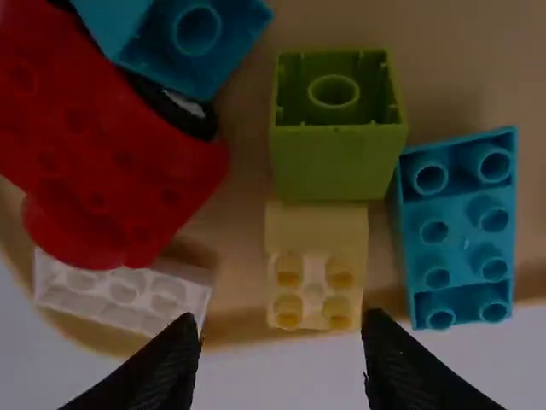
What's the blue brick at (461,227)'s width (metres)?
Approximately 0.033 m
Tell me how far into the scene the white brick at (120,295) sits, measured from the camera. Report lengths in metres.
Approximately 0.122 m
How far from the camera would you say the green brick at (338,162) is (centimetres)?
Approximately 8.5 cm
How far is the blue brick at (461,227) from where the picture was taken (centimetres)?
Approximately 9.6 cm
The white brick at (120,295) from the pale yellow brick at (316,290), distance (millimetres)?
Approximately 72 mm
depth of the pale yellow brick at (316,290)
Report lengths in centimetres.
Approximately 11.0 cm
